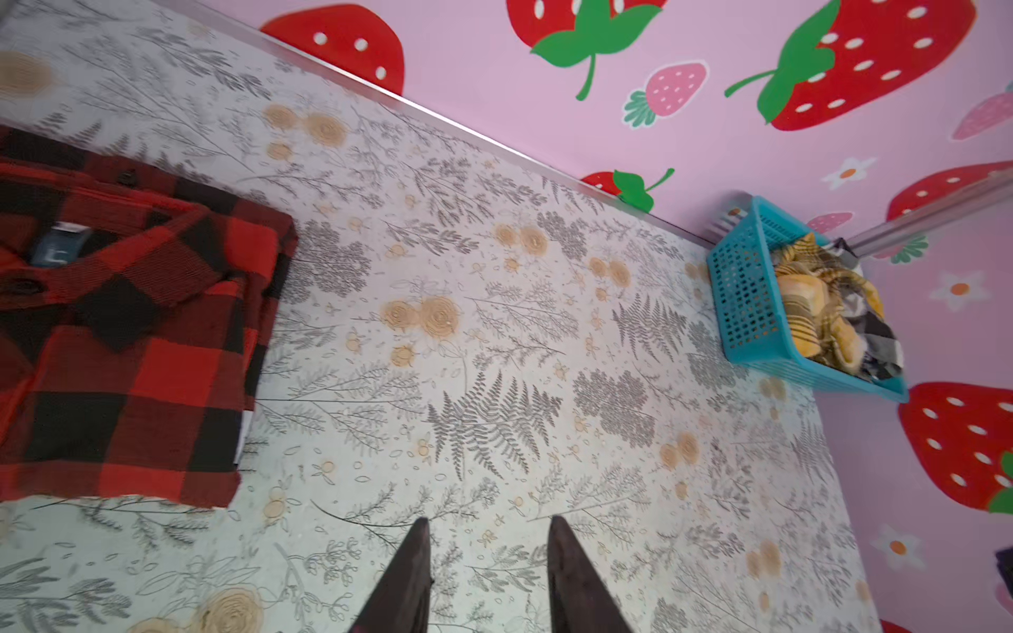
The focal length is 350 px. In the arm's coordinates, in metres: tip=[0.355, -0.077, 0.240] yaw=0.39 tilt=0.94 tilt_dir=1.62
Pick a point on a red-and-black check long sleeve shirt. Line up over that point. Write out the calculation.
Red-and-black check long sleeve shirt: at (120, 339)
Where the gripper would land: (372, 507)
Gap right in the picture ~ -0.166 m
Gap up in the picture ~ 0.092 m
Picture right, in the arm's axes = (cos(yaw), sin(yaw)) = (cos(0.39), sin(0.39)) = (0.925, 0.380)
Picture up, in the arm's axes = (-sin(yaw), cos(yaw)) = (-0.380, 0.925)
Move = gap right * picture right + gap up * picture up = -0.166 * (0.925, 0.380) + 0.092 * (-0.380, 0.925) = (-0.189, 0.022) m
New position = tip + move = (0.355, -0.077) + (-0.189, 0.022) = (0.166, -0.055) m
Length of the move = sqrt((-0.189)**2 + 0.022**2) = 0.190 m
Already lined up (within 0.02 m)? 0.190 >= 0.02, so no
